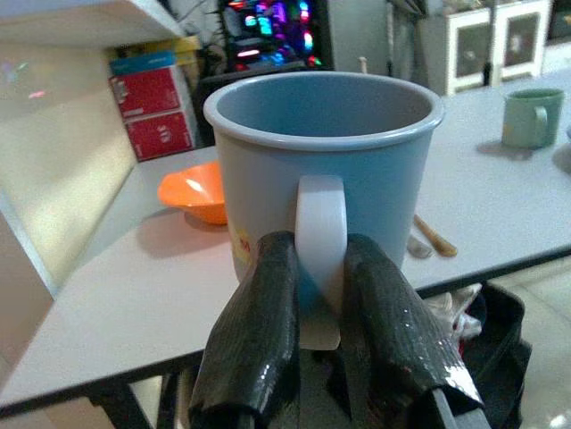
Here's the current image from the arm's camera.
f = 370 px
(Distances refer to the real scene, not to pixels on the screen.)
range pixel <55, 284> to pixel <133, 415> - 20.2cm
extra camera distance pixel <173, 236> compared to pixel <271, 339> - 44.0cm
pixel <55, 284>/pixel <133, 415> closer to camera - pixel <133, 415>
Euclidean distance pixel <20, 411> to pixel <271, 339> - 32.3cm
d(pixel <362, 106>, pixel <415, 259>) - 25.7cm
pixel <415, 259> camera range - 36.9cm
